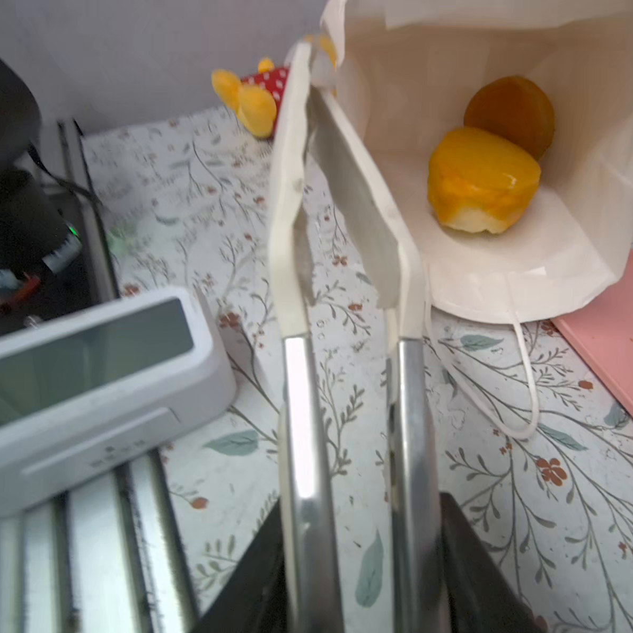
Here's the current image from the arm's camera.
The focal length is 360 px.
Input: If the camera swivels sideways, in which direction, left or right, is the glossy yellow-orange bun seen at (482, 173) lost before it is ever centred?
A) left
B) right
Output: A) left
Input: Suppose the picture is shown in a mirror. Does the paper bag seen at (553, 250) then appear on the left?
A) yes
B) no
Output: A) yes
